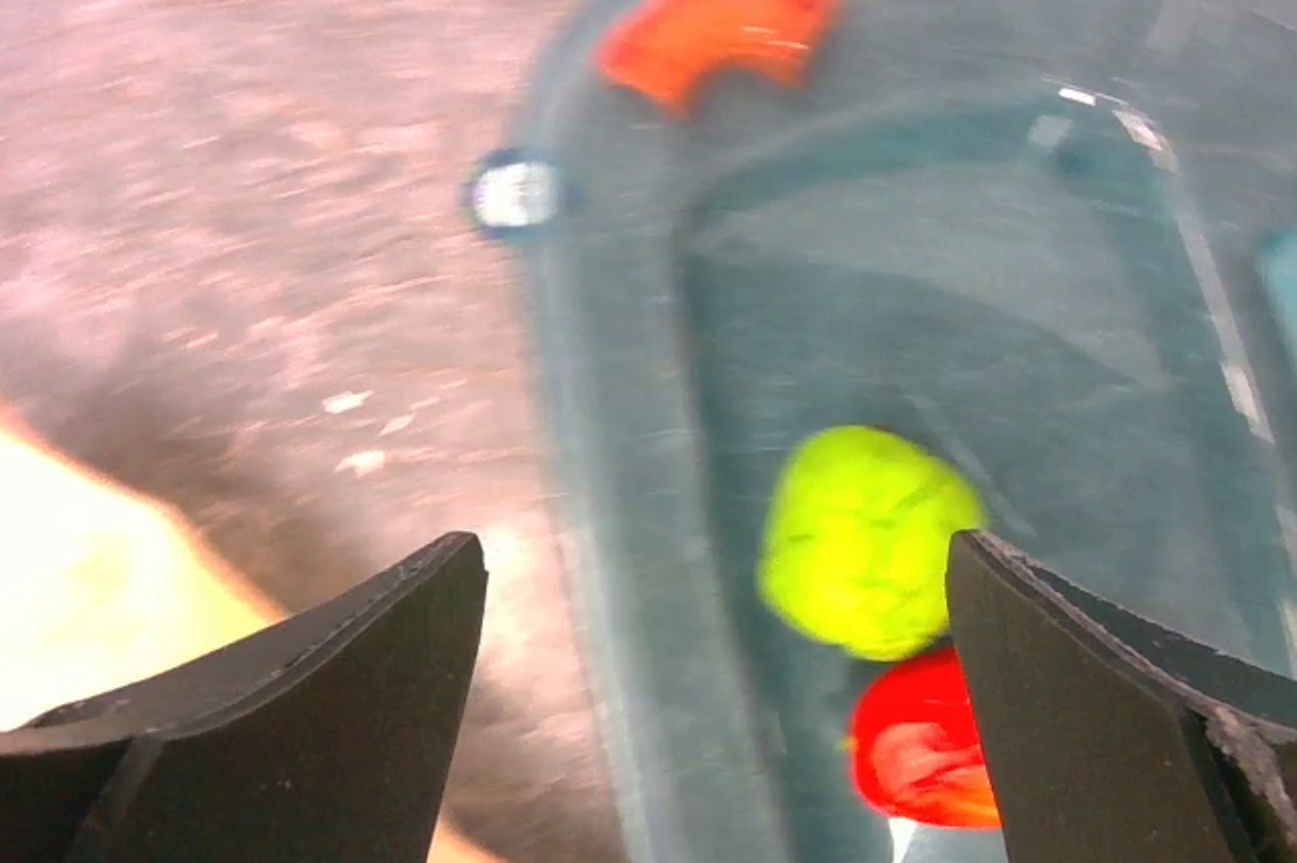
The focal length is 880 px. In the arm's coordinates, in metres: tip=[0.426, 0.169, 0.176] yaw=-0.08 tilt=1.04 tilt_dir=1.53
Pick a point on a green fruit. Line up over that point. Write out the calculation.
Green fruit: at (874, 503)
Where the gripper would land: (753, 565)
Error right in the picture ≈ 0.037 m
Error up in the picture ≈ 0.016 m
Picture right, in the arm's axes = (cos(yaw), sin(yaw)) = (cos(-0.08), sin(-0.08)) = (0.997, -0.080)
Picture up, in the arm's axes = (-sin(yaw), cos(yaw)) = (0.080, 0.997)
Move = error right × picture right + error up × picture up = 0.037 × (0.997, -0.080) + 0.016 × (0.080, 0.997) = (0.038, 0.013) m
Goal = tip + move = (0.426, 0.169) + (0.038, 0.013) = (0.464, 0.182) m
Distance to move = √(0.038² + 0.013²) = 0.040 m
Lined up already (within 0.02 m)? 0.040 ≥ 0.02, so no
